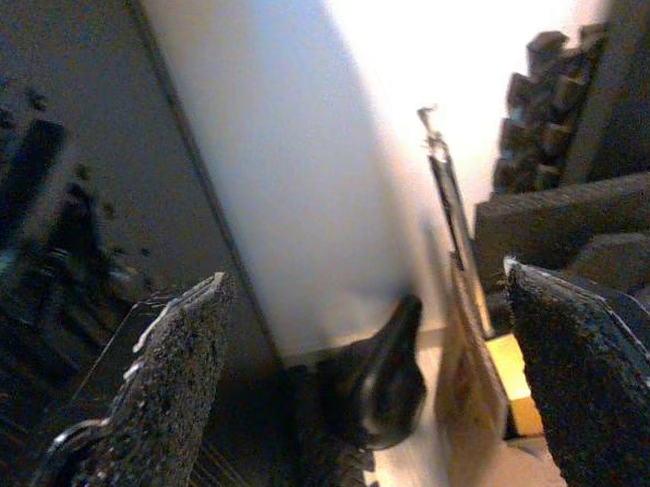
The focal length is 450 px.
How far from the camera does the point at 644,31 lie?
1.111ft

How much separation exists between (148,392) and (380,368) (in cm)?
57.3

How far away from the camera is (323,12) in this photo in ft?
1.378

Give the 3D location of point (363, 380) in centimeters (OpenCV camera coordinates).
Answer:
(5.3, 18.8, 60.6)

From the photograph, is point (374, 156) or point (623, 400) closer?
point (623, 400)

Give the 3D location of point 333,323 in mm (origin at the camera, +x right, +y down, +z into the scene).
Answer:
(14, 142, 794)

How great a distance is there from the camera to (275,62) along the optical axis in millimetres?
449

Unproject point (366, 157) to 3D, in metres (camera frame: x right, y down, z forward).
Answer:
(0.051, -0.105, 0.541)

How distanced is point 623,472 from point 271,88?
1.511ft

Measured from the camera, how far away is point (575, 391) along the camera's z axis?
7.6cm

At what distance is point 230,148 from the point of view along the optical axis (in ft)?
1.686

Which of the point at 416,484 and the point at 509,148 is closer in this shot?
the point at 509,148

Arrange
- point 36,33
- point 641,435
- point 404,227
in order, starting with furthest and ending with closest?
point 404,227
point 36,33
point 641,435

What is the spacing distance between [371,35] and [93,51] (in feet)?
0.912

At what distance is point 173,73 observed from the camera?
17.47 inches

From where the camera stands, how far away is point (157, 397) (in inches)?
2.71

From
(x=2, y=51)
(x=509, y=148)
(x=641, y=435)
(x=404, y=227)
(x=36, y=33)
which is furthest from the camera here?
(x=404, y=227)

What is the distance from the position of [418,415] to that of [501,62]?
559mm

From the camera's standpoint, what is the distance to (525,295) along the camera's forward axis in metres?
0.094

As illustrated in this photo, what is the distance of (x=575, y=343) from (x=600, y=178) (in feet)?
1.413

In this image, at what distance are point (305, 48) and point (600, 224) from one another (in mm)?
341

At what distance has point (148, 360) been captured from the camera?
66 millimetres
